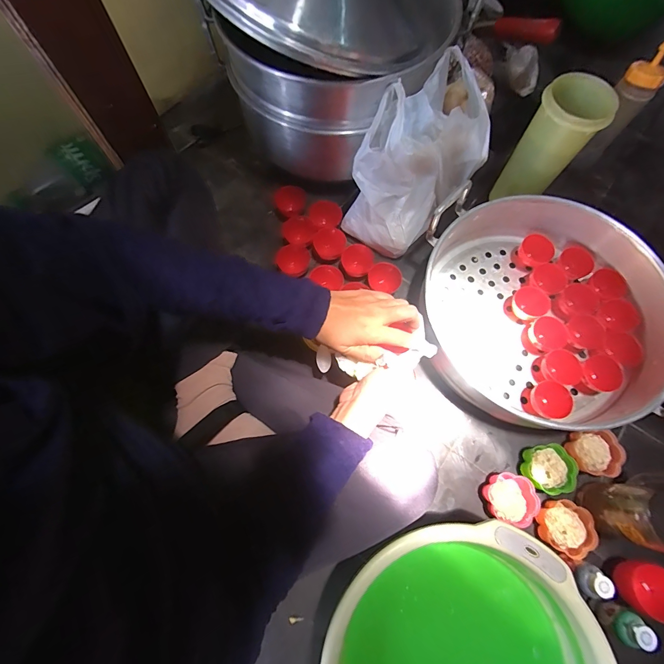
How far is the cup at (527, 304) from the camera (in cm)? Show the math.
Edge pixels: (504, 304), (551, 304)
Actual span: about 7.9 cm
Apparent span = 551 - 504 = 47 px
Focal length: about 350 px
Depth = focal length * actual span / apparent span = 350 * 7.9 / 47 = 58.8 cm
